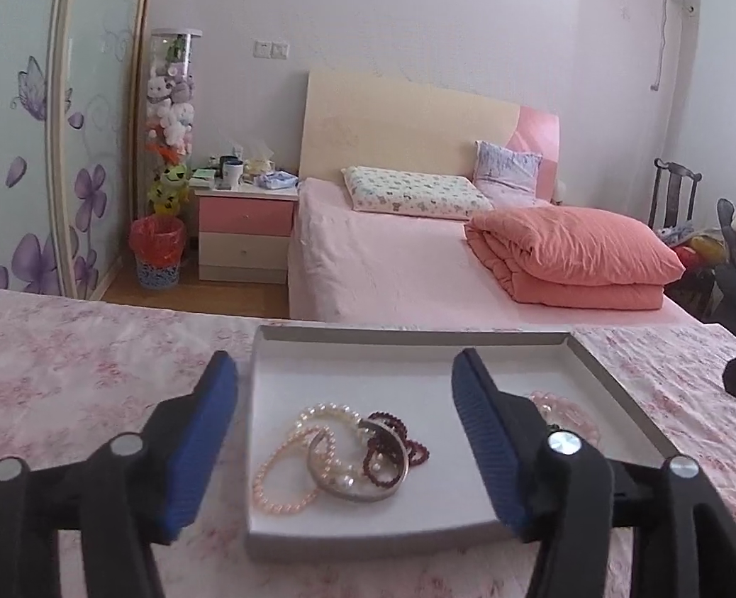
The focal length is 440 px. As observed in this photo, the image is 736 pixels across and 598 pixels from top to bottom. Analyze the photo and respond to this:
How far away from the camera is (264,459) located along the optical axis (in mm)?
279

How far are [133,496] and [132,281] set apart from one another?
6.795ft

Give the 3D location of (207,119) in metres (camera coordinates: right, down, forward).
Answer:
(-0.807, -0.892, 1.954)

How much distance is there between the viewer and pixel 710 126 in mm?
2124

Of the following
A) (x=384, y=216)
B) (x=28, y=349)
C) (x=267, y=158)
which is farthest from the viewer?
(x=267, y=158)

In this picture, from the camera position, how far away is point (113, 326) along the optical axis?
1.237 ft

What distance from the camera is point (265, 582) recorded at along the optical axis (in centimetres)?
20.0

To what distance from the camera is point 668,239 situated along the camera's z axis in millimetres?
2072

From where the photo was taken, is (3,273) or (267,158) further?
(267,158)

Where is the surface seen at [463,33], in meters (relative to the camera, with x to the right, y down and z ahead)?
(0.533, -1.401, 1.985)

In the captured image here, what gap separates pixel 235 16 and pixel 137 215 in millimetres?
1151

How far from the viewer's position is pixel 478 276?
1418mm

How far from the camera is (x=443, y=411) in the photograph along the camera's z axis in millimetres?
355

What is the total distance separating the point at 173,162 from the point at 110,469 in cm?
208.7

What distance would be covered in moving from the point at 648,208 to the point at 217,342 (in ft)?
10.534

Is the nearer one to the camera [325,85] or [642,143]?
[325,85]

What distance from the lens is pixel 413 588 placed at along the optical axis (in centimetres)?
21.0

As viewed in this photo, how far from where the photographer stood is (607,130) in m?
2.413

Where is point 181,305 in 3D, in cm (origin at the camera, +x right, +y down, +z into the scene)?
(-79.8, 4.0, 175.4)

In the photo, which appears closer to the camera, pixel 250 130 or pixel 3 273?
pixel 3 273

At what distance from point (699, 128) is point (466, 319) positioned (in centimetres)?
260.8

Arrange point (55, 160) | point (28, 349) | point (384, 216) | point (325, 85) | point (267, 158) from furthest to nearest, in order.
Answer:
point (267, 158), point (325, 85), point (384, 216), point (55, 160), point (28, 349)

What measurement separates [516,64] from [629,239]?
4.574 feet
